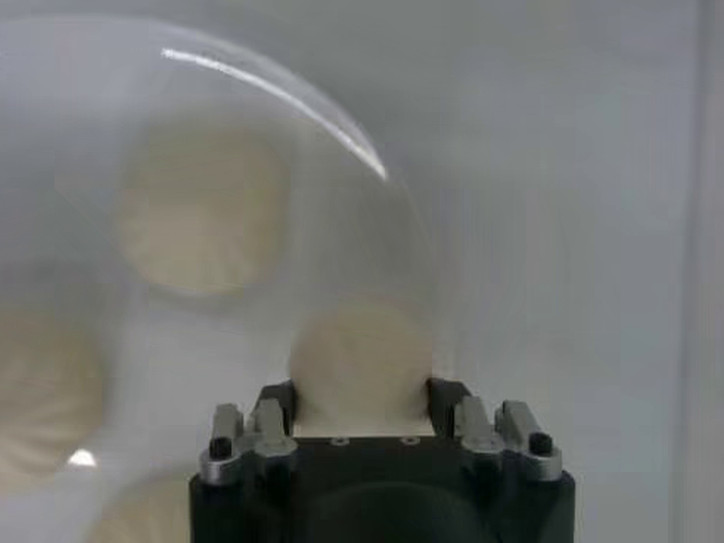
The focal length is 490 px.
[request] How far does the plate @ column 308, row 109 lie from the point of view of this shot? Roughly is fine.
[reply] 250 millimeters
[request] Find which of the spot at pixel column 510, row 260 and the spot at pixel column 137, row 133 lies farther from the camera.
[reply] the spot at pixel column 510, row 260
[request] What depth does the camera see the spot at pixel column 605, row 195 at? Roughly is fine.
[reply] 312 millimeters
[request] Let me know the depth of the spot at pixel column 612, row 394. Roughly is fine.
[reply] 315 millimeters
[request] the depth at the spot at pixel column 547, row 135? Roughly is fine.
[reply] 299 millimeters
